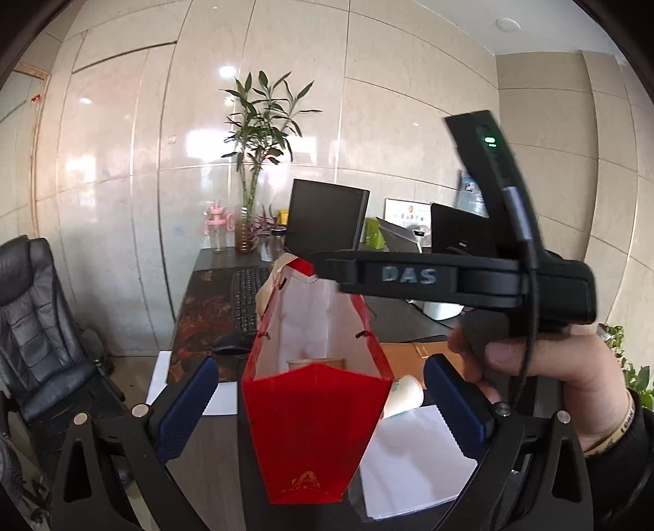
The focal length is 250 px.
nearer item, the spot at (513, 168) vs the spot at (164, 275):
The spot at (513, 168)
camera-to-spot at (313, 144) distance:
1253 mm
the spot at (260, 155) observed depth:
1155 mm
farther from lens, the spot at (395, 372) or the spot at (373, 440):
The spot at (395, 372)
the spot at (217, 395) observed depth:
441 mm
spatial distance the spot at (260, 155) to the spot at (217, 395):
1146 mm
